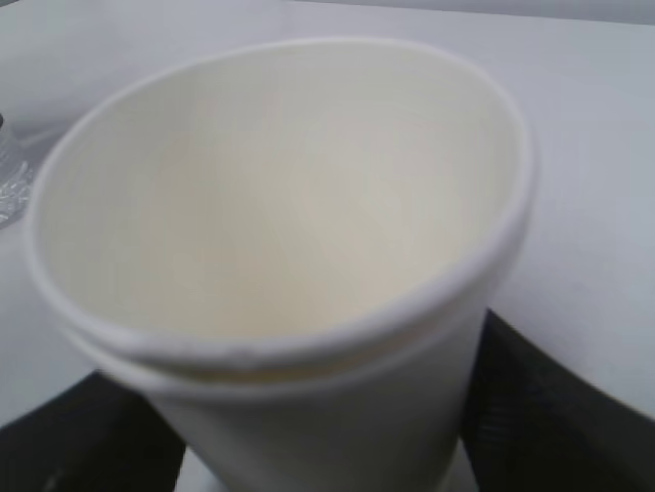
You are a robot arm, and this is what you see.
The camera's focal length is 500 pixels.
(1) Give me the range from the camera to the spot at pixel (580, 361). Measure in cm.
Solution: 14.1 cm.
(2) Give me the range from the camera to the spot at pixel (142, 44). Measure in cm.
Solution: 41.7 cm.
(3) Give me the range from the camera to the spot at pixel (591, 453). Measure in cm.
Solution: 6.6 cm.
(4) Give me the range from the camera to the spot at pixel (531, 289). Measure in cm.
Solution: 16.3 cm.
